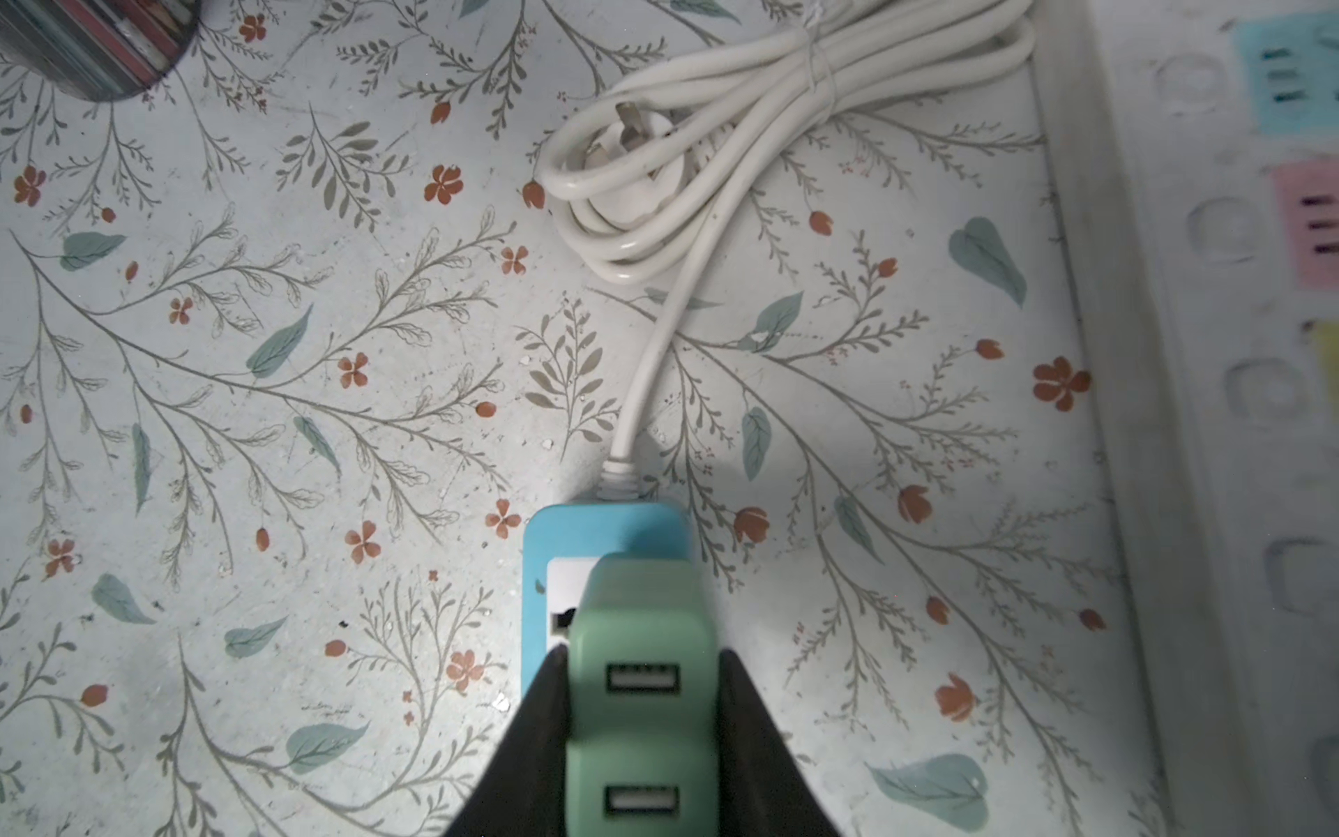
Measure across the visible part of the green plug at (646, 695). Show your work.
Real size ≈ 2.5 cm
Opposite edges: (570, 695), (717, 695)
Size in pixels = 717 - 570 = 147 px
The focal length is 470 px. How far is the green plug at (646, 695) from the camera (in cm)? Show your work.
Distance from the camera = focal length × real size / size in pixels = 470 × 2.5 / 147 = 8.0 cm
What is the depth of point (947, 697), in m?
0.146
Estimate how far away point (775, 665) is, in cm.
15.3
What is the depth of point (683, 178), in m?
0.158
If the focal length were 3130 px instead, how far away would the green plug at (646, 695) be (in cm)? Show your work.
Distance from the camera = focal length × real size / size in pixels = 3130 × 2.5 / 147 = 53.2 cm
